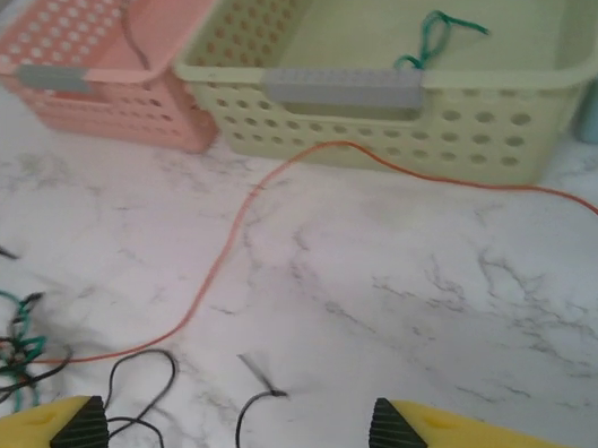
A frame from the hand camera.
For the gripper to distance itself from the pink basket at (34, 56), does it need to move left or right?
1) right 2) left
1
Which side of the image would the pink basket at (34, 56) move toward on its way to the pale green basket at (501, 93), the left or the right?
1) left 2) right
2
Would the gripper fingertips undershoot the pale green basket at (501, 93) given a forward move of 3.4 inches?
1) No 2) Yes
2
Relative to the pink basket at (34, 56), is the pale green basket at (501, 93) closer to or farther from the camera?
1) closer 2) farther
1
